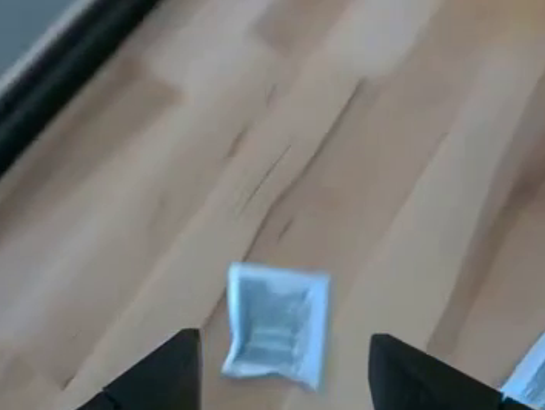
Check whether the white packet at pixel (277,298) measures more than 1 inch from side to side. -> Yep.
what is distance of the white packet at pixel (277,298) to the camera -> 10 inches.
